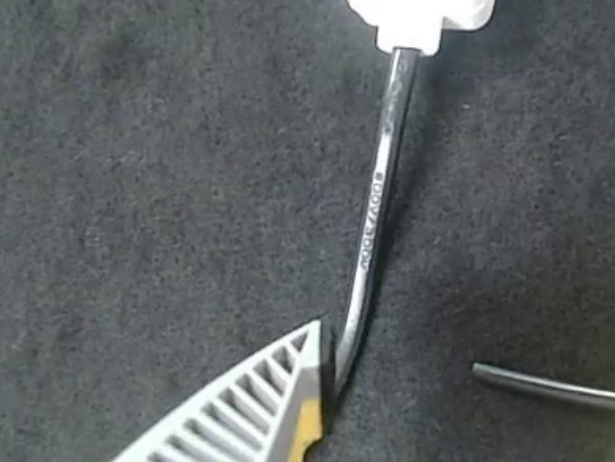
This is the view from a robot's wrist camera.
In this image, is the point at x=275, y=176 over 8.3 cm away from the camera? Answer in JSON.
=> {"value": true}
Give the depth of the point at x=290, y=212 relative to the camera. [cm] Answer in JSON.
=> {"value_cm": 15.7}
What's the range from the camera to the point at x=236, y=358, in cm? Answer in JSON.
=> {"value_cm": 15.9}
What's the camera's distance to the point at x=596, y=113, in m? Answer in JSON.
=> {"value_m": 0.136}
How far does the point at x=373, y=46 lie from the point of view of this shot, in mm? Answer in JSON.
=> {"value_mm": 152}
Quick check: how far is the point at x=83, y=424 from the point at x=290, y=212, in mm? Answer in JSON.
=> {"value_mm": 70}
